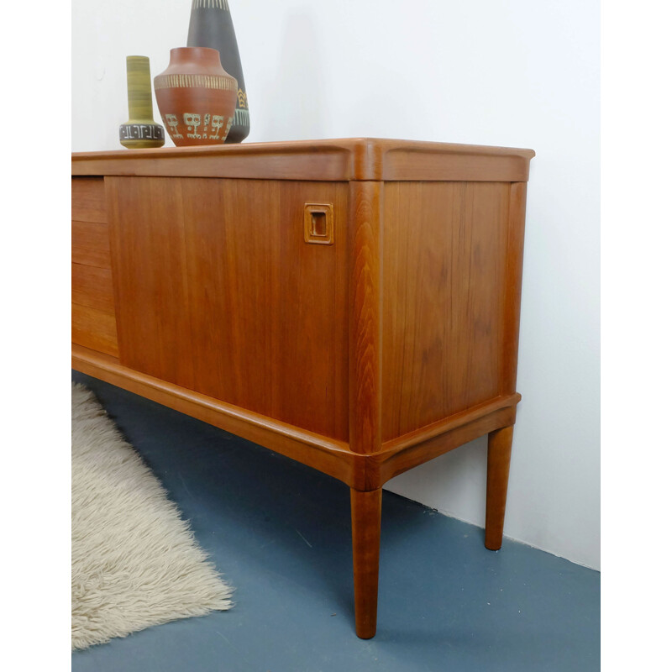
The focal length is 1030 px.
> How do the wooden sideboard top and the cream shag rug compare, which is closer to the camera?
the wooden sideboard top
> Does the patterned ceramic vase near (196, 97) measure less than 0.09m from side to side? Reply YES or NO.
NO
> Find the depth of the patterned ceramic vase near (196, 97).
2.0m
